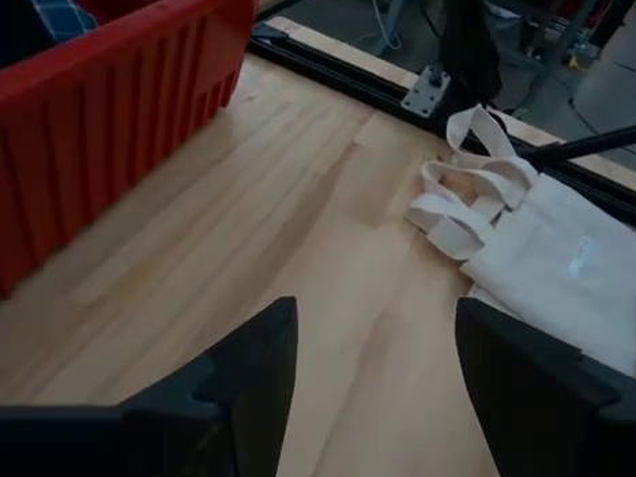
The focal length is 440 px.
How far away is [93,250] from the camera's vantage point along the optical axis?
423 mm

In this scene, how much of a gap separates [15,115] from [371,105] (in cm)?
54.6

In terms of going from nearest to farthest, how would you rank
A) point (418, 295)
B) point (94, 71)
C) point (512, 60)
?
point (94, 71), point (418, 295), point (512, 60)

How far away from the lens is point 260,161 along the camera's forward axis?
56.7 cm

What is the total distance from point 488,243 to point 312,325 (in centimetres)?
22.3

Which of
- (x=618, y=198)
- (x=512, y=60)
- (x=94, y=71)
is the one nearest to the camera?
(x=94, y=71)

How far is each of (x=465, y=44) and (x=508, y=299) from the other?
0.365m

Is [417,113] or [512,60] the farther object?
[512,60]

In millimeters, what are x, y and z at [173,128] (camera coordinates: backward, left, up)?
(-496, 159, 121)

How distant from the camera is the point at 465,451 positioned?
1.196ft

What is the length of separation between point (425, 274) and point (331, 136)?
259mm

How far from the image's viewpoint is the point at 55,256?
16.07 inches

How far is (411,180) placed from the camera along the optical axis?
60.9 cm

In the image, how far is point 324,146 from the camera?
620mm

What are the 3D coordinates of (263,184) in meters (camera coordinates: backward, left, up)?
(-0.538, 0.065, 0.065)

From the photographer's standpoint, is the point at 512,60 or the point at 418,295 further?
the point at 512,60

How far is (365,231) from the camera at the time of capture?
1.713 ft

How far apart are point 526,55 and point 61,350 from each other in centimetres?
339.6

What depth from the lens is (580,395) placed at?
5.9cm

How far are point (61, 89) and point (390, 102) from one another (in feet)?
1.703

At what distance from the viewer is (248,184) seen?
532 millimetres

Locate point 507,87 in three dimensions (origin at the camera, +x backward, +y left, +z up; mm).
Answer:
(-2915, -1280, 1017)
